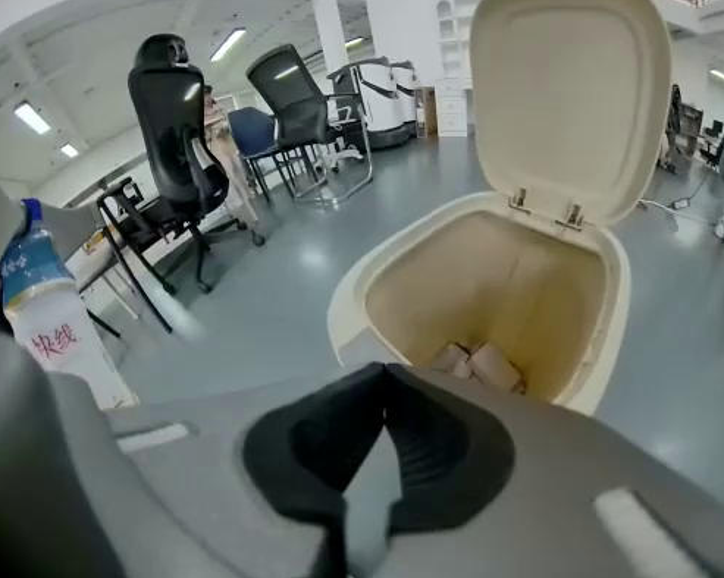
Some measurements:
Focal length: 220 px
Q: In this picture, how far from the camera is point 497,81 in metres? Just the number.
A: 0.14
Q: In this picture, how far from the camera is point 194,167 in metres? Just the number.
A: 0.82
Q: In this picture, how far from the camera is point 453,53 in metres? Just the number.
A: 1.76
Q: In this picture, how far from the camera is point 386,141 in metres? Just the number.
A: 2.21
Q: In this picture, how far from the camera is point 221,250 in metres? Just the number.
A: 1.33
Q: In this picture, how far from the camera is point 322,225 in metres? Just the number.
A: 1.23
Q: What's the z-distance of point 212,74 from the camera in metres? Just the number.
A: 3.28
